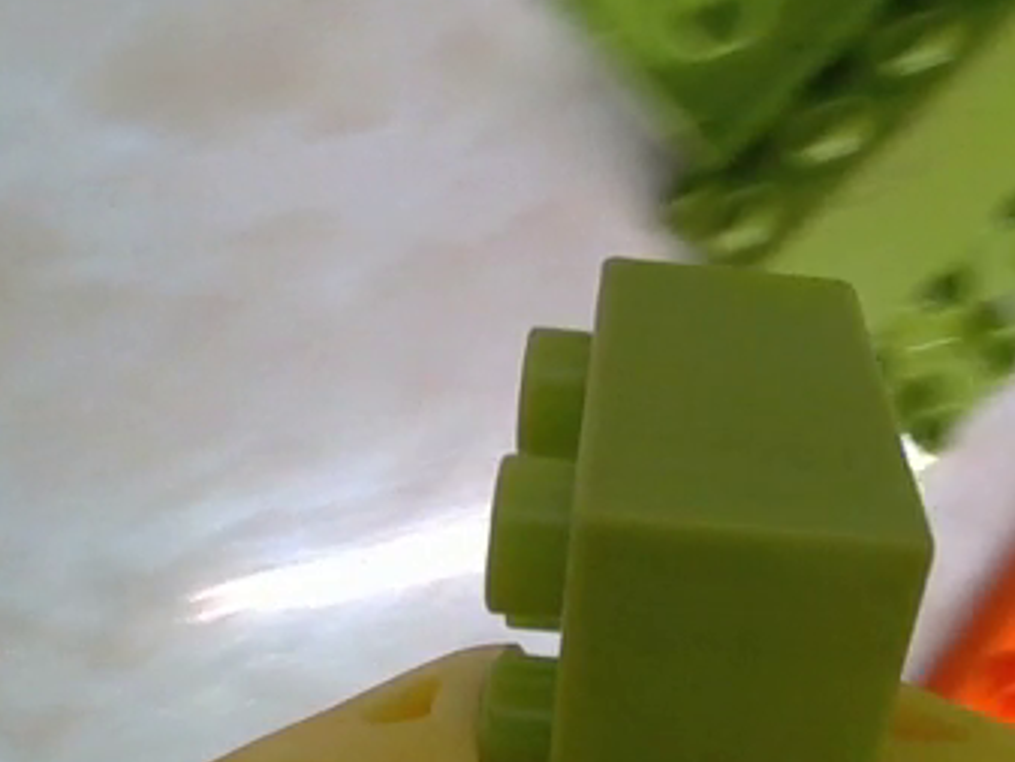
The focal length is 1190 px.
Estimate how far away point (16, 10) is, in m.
0.137
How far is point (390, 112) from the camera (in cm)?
15.5
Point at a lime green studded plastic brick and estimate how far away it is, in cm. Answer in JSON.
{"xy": [706, 513], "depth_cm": 6.5}
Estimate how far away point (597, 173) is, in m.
0.167
